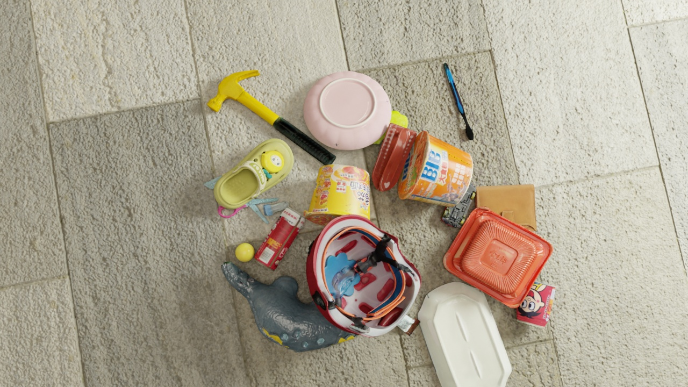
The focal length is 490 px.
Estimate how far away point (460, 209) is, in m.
1.069
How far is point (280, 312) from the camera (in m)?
0.973
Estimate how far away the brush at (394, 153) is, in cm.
105.3
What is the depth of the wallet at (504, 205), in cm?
109.2
